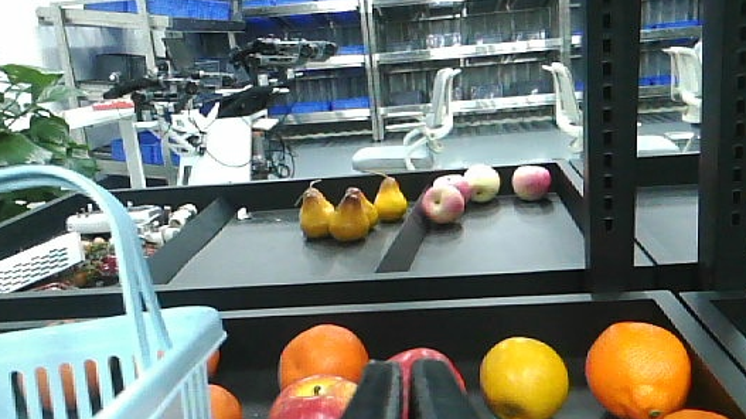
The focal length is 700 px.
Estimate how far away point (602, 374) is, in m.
0.653
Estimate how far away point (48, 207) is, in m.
1.532
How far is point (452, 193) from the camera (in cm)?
136.2
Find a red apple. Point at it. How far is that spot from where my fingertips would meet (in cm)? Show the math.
Where the fingertips would meet: at (403, 413), depth ≈ 12.0 cm
Red apple: at (442, 204), depth ≈ 134.9 cm
Forward = object depth − fingertip depth = 134.9 − 12.0 = 122.9 cm
Right of the fingertips ≈ 7.6 cm
Down from the fingertips ≈ -9.6 cm
Total distance = √(forward² + right² + down²) = √(122.9² + 7.6² + (-9.6)²) = 123.5 cm
